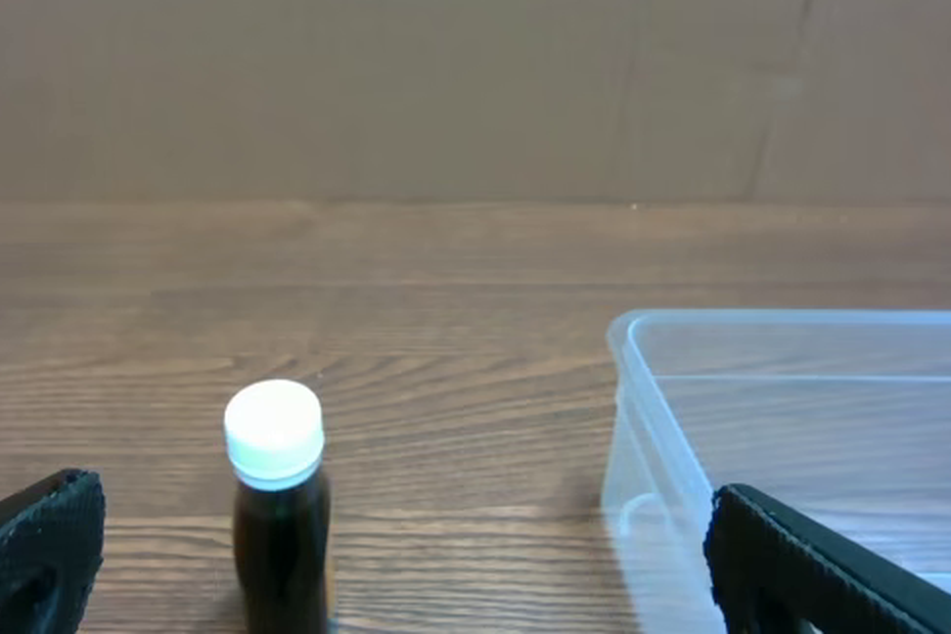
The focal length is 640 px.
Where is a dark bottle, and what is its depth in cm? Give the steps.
Position in the image: (272, 417)
Opposite edges: (235, 511), (329, 504)
Size in pixels = √((329 − 235)² + (511 − 504)²) = 94 px
Real size ≈ 2.9 cm
Depth = focal length × real size ÷ size in pixels = 640 × 2.9 ÷ 94 = 19.7 cm
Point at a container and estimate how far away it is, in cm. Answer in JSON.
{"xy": [852, 409], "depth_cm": 28.8}
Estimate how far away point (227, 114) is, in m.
0.571
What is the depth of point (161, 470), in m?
0.318
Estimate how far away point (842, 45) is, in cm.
56.3
